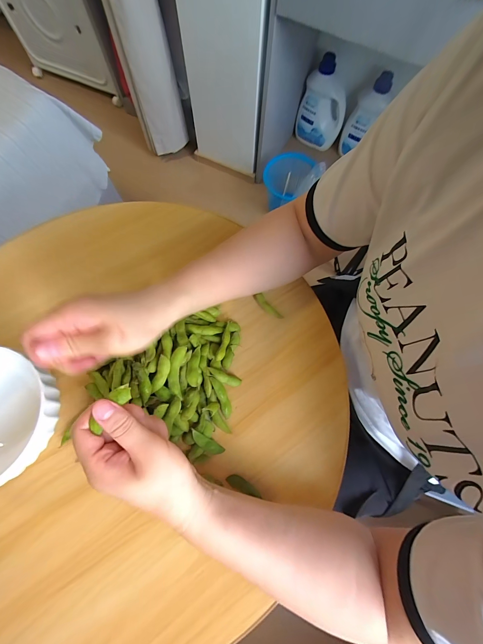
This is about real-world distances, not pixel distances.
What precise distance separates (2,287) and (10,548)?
327mm

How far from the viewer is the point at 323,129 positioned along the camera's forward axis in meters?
1.28

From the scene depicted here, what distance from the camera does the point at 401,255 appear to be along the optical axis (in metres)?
0.25

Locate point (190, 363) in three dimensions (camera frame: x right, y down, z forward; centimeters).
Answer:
(-6.4, 5.2, 34.6)

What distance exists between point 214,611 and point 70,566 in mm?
164

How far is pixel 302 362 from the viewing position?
0.37 meters

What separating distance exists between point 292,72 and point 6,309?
4.279 feet

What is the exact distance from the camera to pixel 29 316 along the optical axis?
39.0 cm

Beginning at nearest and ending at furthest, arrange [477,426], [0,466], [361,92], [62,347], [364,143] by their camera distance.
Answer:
[477,426] < [62,347] < [364,143] < [0,466] < [361,92]

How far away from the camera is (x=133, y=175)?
135.6cm

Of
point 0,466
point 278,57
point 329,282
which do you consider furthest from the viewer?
point 278,57

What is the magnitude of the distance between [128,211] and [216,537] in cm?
44.7

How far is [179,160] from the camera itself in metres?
1.39

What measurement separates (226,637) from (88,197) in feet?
3.64

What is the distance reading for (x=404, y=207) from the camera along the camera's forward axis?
0.23m

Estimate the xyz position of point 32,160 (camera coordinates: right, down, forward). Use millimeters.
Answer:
(-596, -462, 788)

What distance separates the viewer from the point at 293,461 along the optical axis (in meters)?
0.34

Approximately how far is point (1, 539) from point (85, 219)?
1.414ft

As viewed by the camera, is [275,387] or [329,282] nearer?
[275,387]

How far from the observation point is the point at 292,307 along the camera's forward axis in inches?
15.83

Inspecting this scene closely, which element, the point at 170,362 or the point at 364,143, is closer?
the point at 364,143

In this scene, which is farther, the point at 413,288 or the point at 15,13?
the point at 15,13

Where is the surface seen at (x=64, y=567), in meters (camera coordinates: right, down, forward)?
(-0.194, 0.270, 0.302)
